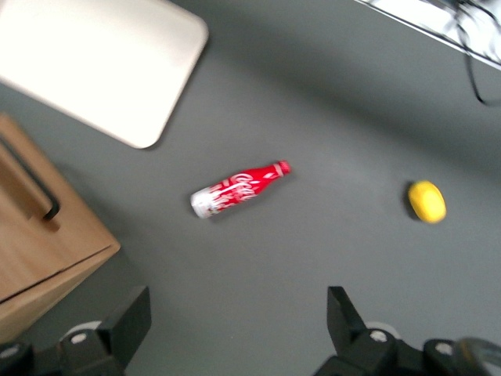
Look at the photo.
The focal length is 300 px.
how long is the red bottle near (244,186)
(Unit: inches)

about 7.6 inches

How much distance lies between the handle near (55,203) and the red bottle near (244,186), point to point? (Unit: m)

about 0.306 metres

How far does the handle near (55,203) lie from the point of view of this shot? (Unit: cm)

about 46.6 centimetres

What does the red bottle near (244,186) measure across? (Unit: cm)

about 5.1 centimetres

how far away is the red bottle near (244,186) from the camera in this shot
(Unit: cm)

about 55.1 centimetres

